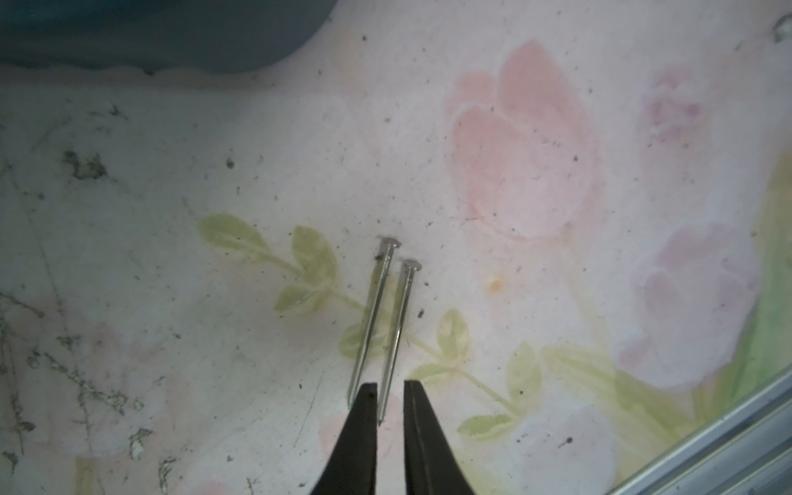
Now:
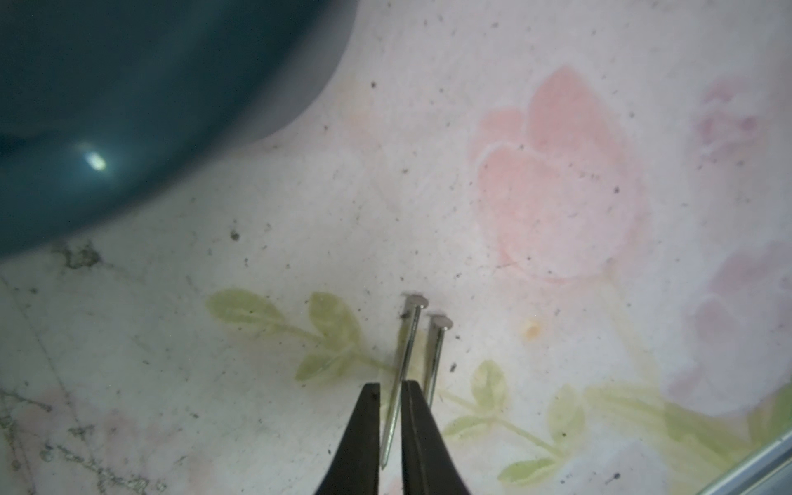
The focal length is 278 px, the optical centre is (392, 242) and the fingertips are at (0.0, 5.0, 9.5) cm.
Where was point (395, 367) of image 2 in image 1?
[368, 307]
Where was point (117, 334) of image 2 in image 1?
[113, 247]
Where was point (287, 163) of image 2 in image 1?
[283, 101]
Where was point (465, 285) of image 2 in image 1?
[436, 233]
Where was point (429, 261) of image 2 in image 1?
[404, 207]
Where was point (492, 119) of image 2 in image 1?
[467, 81]
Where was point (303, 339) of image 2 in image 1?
[284, 270]
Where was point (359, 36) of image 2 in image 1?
out of view
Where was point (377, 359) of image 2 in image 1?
[351, 297]
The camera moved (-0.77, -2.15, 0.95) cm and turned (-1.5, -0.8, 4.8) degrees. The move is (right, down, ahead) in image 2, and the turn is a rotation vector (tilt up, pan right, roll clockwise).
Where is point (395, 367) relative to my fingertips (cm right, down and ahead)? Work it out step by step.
Same point in image 1: (368, 307)
Lens distortion: small
With the camera's turn undone = (368, 307) rotated by (1.5, 0.8, -4.8) degrees = (377, 301)
Shift in y = 301 - 367 = -66 px
Pixels from centre = 301 - 242 = 59 px
Depth = (focal length × move down - pixels from centre × move ahead) / shift = (278 × (-2.15) - 59 × 0.95) / (-66) = (-597.7 - 56.05) / (-66) = -653.75 / (-66) = 9.9 cm
Right of the camera ≈ 0.1 cm
Down from the camera ≈ 4.2 cm
Offset = (right, down, depth) - fingertips = (0.1, 4.2, 9.9) - (0.0, 5.0, 9.5) = (0.1, -0.8, 0.4) cm
Between the fingers? maybe
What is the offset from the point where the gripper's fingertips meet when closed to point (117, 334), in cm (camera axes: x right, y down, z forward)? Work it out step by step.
Same point in image 1: (113, 247)
Lens distortion: small
With the camera's turn undone = (113, 247) rotated by (1.5, 0.8, -4.8) degrees = (122, 263)
Shift in y = 263 - 334 = -71 px
Pixels from centre = 263 - 242 = 21 px
Depth = (focal length × move down - pixels from centre × move ahead) / shift = (278 × (-2.15) - 21 × 0.95) / (-71) = (-597.7 - 19.95) / (-71) = -617.65 / (-71) = 8.7 cm
Right of the camera ≈ -8.6 cm
Down from the camera ≈ 2.7 cm
Offset = (right, down, depth) - fingertips = (-8.6, 2.7, 8.7) - (0.0, 5.0, 9.5) = (-8.6, -2.3, -0.8) cm
Between the fingers? no
